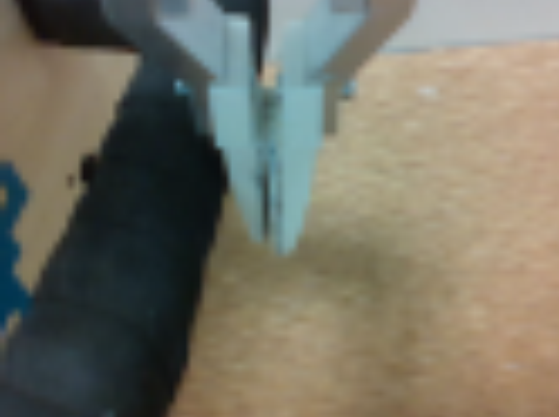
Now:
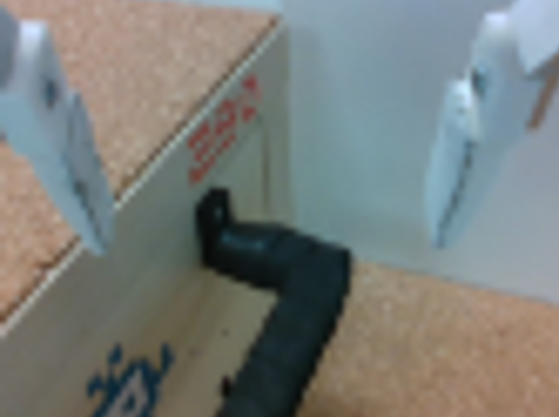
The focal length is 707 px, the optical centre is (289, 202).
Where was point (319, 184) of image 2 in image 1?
out of view
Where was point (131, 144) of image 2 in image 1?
out of view
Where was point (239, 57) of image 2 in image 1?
out of view
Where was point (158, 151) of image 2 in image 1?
out of view
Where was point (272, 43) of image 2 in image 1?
out of view
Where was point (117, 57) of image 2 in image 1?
out of view
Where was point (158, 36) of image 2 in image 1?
out of view
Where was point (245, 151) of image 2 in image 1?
out of view
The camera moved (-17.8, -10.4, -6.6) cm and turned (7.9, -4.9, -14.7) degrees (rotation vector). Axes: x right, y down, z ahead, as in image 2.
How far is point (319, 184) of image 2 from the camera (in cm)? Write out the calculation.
Match in image 1: out of view, so can't triangulate
Estimated depth ≈ 54.5 cm
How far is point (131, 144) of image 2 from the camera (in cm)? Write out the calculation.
Match in image 1: out of view, so can't triangulate
Estimated depth ≈ 30.3 cm
